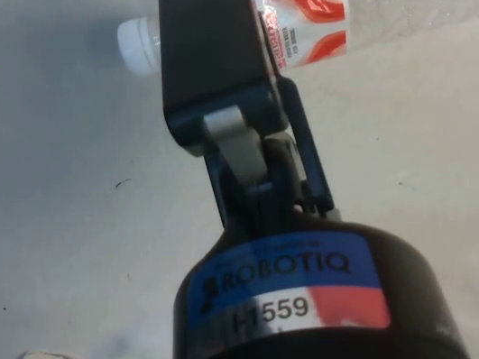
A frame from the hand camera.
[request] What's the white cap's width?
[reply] Around 1.8 cm.
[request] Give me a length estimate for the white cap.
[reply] Around 3.1 cm.
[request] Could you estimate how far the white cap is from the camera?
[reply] Around 30.2 cm.
